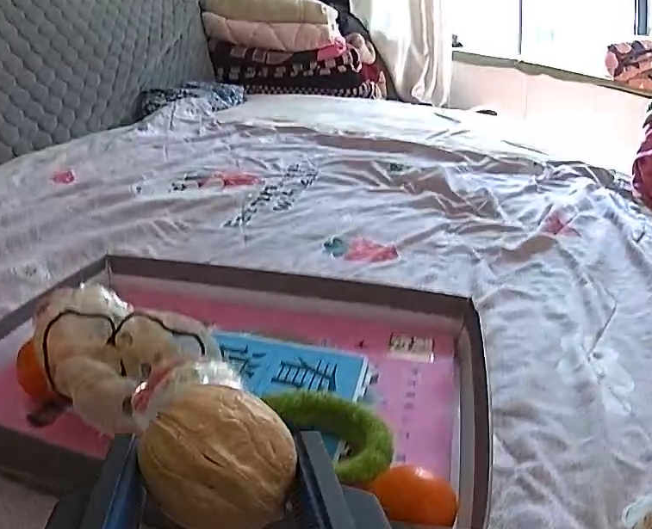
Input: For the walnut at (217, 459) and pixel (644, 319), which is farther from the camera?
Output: Pixel (644, 319).
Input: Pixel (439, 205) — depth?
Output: 682mm.
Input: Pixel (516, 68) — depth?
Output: 2654mm.
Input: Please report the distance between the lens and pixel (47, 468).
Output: 205mm.
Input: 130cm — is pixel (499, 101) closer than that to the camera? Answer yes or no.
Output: No.
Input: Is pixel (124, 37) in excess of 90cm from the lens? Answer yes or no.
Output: Yes.
